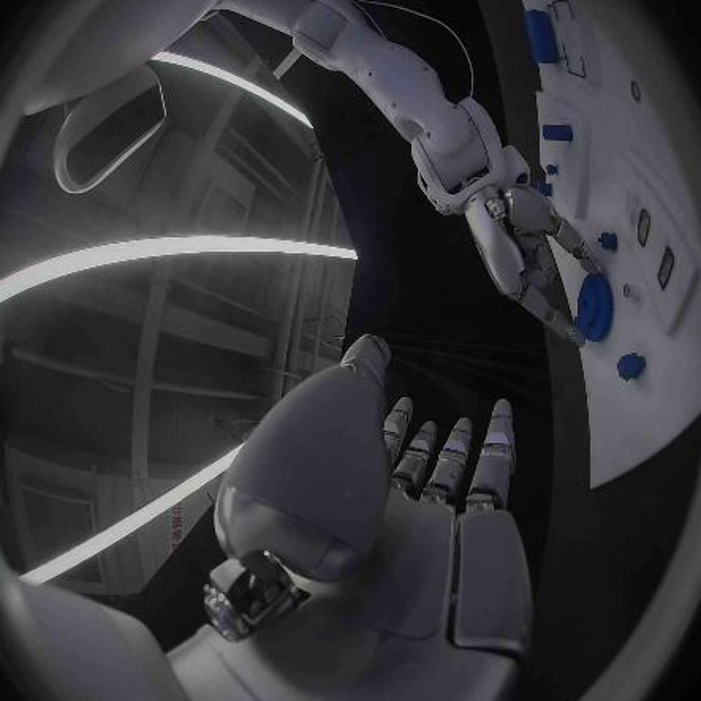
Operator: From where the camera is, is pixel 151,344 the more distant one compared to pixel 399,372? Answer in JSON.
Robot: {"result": true}
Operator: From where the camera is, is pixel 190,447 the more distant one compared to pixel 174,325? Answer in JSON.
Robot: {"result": true}
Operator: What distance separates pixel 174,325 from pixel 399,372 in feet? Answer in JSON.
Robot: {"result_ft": 6.2}
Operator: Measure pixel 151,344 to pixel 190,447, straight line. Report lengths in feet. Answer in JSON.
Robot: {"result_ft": 3.4}
